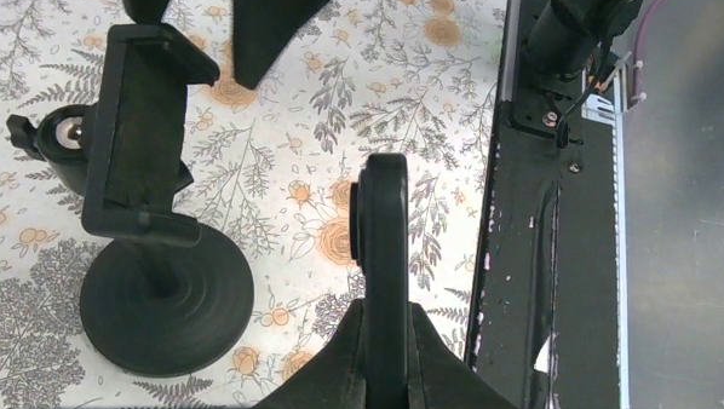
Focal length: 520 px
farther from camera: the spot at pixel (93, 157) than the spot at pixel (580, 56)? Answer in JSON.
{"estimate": false}
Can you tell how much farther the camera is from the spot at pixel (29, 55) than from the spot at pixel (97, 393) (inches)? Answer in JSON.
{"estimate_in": 4.5}
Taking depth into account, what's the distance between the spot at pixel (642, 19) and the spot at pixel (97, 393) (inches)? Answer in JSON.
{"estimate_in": 25.5}
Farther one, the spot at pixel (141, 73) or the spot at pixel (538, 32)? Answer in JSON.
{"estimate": "spot at pixel (538, 32)"}
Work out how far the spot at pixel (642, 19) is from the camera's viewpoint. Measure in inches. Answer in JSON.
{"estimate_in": 23.3}
